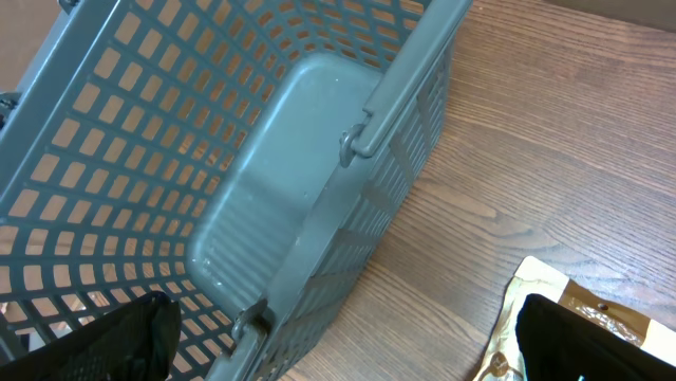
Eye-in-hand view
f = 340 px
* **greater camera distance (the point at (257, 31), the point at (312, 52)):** point at (312, 52)
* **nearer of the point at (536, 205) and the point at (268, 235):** point at (536, 205)
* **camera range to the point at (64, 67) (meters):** 0.282
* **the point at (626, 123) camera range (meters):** 0.360
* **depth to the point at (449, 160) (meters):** 0.416
